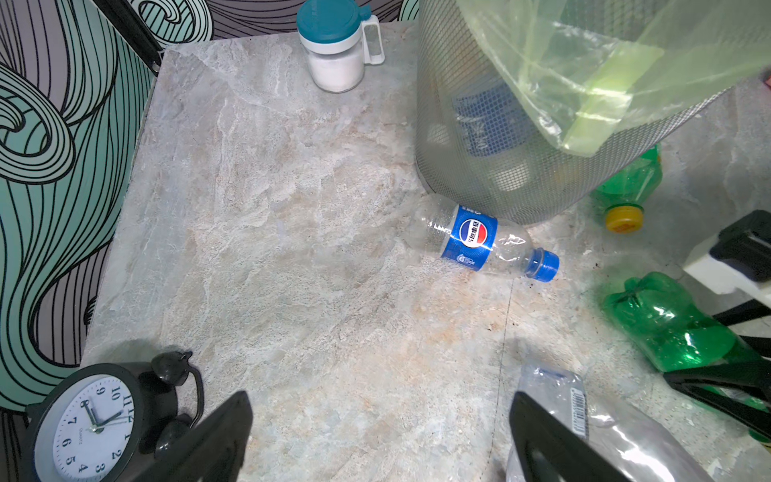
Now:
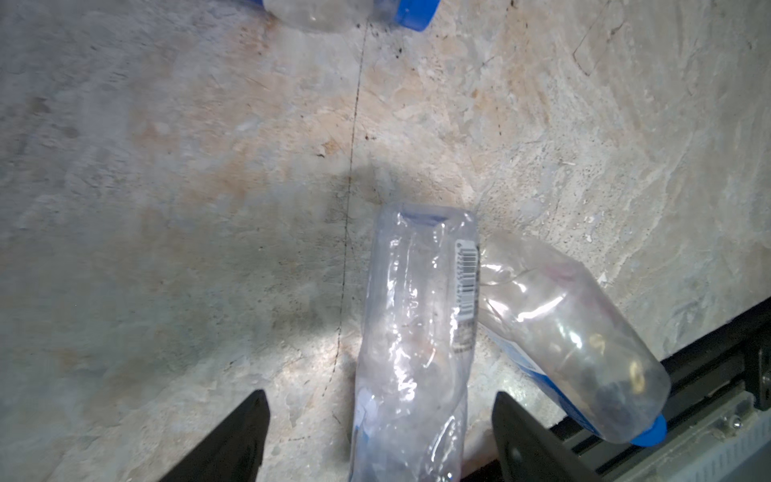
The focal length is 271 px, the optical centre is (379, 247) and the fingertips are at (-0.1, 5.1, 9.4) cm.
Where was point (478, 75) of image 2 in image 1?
[578, 299]
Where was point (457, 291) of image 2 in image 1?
[573, 416]
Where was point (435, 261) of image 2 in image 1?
[559, 396]
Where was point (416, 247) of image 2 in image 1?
[548, 387]
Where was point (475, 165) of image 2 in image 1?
[581, 349]
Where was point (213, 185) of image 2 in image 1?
[439, 335]
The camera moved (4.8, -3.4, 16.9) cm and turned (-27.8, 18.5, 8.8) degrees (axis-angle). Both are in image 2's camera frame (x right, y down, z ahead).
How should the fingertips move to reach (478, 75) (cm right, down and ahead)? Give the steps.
Same point in image 1: (578, 299)
Lens distortion: small, but non-square pixels can throw off triangulation
Estimated depth ≈ 16.2 cm
Right of the camera ≈ 5.9 cm
Down from the camera ≈ -9.7 cm
From the fingertips = (right, down, depth) - fingertips = (5.9, -9.7, 16.2) - (-0.1, 5.1, 9.4) = (6.0, -14.8, 6.8) cm
Between the fingers? no
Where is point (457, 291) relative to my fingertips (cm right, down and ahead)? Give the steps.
Same point in image 1: (573, 416)
Lens distortion: small, but non-square pixels can throw off triangulation
Estimated depth ≈ 11.3 cm
Right of the camera = (x - centre x) · depth / focal length = (457 - 379) · 11.3 / 271 = 3.3 cm
Down from the camera = (y - centre y) · depth / focal length = (291 - 247) · 11.3 / 271 = 1.8 cm
From the fingertips = (right, down, depth) - fingertips = (3.3, 1.8, 11.3) - (-0.1, 5.1, 9.4) = (3.4, -3.3, 1.9) cm
Between the fingers? no
